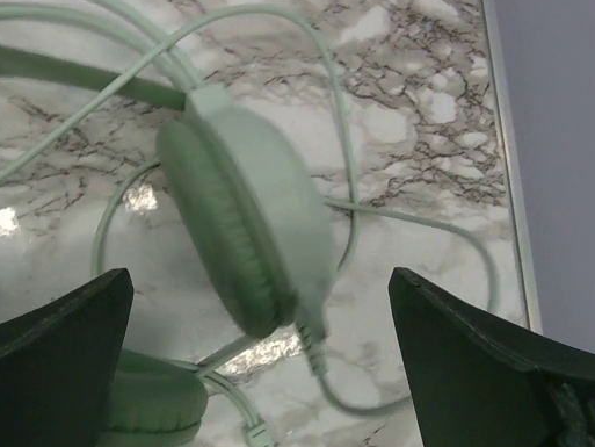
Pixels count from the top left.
- Looking at this photo, is the point at [104, 256] or the point at [514, 387] farther from where the picture was taken?
- The point at [104, 256]
- Looking at this photo, is the point at [464, 430] or the point at [554, 190] farther from where the picture was taken?
- The point at [554, 190]
- Looking at this photo, is the point at [572, 146] or the point at [5, 222] farther from where the picture was taken?
- The point at [572, 146]
- I'd like the distance from the camera to the point at [334, 197].
- 279 mm
